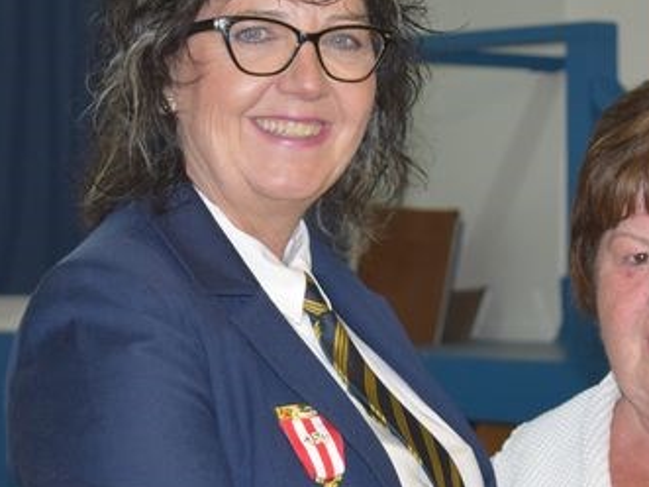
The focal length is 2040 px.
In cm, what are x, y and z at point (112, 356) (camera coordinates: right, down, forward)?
(-17, 9, 167)

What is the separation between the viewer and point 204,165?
6.26ft

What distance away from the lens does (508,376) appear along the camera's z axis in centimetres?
556

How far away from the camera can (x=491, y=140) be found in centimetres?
695

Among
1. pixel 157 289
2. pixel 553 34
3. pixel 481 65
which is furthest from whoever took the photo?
pixel 481 65

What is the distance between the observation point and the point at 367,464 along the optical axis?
5.92 ft

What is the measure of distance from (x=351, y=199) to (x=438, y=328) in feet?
14.2

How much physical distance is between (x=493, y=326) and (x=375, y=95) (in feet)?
16.0

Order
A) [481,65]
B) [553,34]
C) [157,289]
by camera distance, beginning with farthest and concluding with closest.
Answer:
[481,65] → [553,34] → [157,289]

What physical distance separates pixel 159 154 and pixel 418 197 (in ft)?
17.1

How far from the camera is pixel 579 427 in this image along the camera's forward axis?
2.27m

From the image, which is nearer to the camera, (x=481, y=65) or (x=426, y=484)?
(x=426, y=484)

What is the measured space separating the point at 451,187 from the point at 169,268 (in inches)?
210

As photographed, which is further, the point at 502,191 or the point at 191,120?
the point at 502,191

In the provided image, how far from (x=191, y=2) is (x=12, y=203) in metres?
5.81

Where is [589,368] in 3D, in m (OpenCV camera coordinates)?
(0.70, 0.33, 5.34)

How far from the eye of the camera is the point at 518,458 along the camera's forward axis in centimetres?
230

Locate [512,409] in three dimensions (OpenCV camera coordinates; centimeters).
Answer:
(52, 46, 558)

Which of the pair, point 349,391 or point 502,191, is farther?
point 502,191

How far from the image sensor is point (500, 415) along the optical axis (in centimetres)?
560

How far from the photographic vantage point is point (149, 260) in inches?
69.9

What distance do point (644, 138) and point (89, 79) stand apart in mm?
556

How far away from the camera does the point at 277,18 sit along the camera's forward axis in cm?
186
